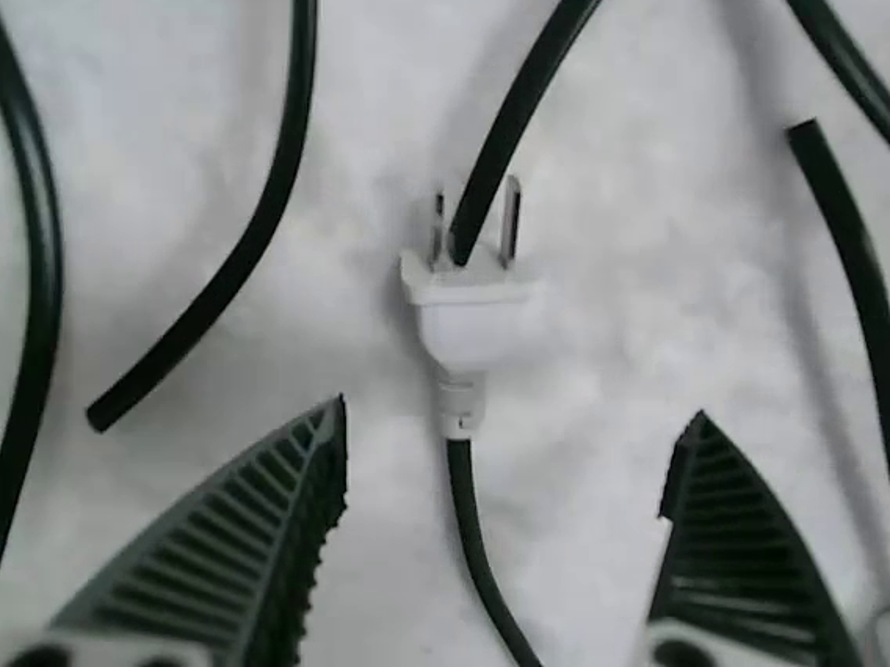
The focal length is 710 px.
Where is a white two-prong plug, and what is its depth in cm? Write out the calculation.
Pixel: (473, 310)
Opposite edges: (417, 321), (528, 301)
Size in the image = √((528 − 417)² + (321 − 301)²) = 113 px
Actual size ≈ 1.9 cm
Depth = focal length × actual size ÷ size in the image = 710 × 1.9 ÷ 113 = 11.9 cm
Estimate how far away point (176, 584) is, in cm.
8.5
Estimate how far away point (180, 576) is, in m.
0.086
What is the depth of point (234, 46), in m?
0.111
